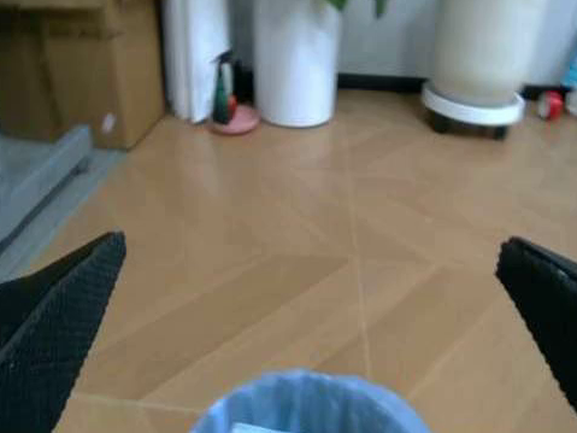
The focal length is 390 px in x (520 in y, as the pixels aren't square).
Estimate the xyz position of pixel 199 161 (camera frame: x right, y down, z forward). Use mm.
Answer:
(-312, -144, 1359)

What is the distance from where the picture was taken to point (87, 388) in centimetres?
67.3

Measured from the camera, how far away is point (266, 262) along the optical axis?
3.138ft

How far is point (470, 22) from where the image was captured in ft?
4.716

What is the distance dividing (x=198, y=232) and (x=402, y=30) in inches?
54.17

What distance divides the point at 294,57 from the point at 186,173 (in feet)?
1.793

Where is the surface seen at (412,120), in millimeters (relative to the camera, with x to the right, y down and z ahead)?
(538, -313, 1716)

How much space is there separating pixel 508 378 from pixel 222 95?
1.177 meters

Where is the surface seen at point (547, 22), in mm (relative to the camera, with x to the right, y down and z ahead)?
(1194, -671, 1837)

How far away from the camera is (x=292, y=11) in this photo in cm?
144.2

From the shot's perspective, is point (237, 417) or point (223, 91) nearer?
point (237, 417)

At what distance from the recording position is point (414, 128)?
5.376ft

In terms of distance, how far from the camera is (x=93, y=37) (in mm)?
1238

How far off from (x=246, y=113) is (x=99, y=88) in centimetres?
56.8

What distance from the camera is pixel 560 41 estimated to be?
6.097ft

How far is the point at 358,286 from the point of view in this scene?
909 millimetres

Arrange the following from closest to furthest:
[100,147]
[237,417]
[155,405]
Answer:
[237,417] → [155,405] → [100,147]

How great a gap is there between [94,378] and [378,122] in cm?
133.1

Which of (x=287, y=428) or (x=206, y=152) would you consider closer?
(x=287, y=428)

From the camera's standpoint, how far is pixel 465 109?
151.8cm

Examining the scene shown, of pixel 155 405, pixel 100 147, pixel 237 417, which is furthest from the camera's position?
pixel 100 147

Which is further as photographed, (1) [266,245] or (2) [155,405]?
(1) [266,245]

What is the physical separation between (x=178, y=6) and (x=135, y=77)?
267 mm
